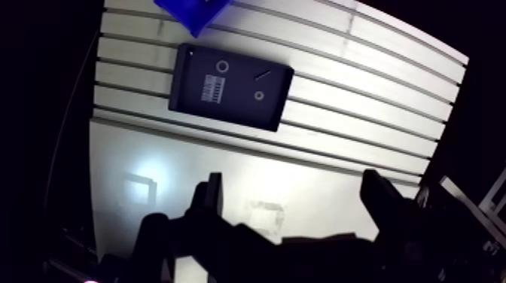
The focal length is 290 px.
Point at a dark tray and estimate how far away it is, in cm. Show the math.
Position in the image: (241, 113)
Endpoints: (173, 75), (286, 98)
Apparent size = √((286 − 173)² + (98 − 75)²) = 115 px
True size ≈ 21.0 cm
Distance = focal length × true size ÷ apparent size = 290 × 21.0 ÷ 115 = 53.0 cm
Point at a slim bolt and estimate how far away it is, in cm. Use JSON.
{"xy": [262, 74], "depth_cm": 52.2}
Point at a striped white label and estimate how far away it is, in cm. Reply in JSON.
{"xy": [213, 90], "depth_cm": 53.3}
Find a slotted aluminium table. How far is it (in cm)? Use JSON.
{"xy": [362, 113], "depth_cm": 56.3}
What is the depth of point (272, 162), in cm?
59.7
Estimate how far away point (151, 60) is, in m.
0.51
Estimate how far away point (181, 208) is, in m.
0.64
